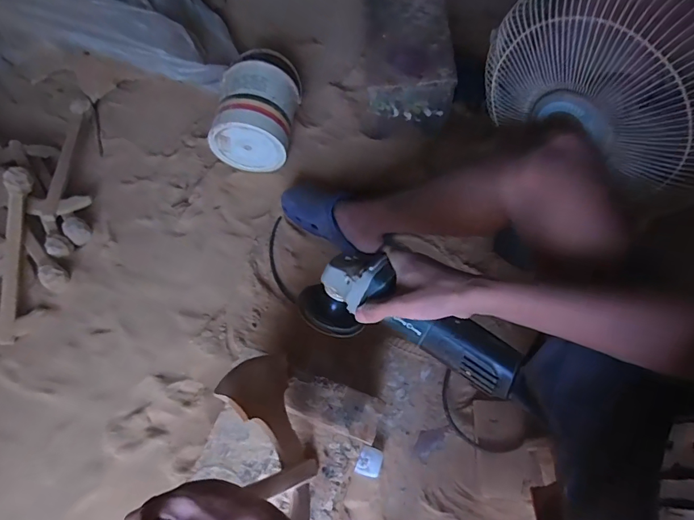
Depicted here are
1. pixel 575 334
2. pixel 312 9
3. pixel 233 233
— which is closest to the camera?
pixel 575 334

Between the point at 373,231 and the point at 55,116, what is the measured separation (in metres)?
0.95

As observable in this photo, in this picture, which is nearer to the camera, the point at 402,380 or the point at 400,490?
the point at 400,490

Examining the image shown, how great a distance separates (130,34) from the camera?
1025 mm

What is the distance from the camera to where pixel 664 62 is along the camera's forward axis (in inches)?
16.90

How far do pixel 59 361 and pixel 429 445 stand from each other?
0.74m

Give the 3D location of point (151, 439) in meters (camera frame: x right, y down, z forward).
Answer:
(-0.355, 0.325, 0.766)

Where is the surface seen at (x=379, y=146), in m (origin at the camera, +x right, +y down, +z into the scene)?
(0.081, -0.282, 1.046)

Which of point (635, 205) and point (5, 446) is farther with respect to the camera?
point (5, 446)

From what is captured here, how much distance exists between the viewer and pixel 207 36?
1.15 m

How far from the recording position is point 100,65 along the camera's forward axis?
109.5 centimetres

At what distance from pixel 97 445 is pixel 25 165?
0.71 meters

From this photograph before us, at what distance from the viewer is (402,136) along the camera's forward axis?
103.0cm

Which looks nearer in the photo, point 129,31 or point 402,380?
point 402,380

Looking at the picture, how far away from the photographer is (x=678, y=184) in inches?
19.99

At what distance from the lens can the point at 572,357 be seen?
451mm

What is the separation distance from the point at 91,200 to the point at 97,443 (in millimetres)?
549

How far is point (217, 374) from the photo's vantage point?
814mm

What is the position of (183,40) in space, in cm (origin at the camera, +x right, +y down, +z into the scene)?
(-41.0, -55.1, 105.9)

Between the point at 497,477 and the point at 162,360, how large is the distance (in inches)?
25.40

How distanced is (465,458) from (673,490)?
0.45 meters

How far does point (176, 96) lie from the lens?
1130 mm

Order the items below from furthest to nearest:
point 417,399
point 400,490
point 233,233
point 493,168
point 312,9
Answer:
point 312,9 > point 233,233 > point 417,399 > point 400,490 > point 493,168
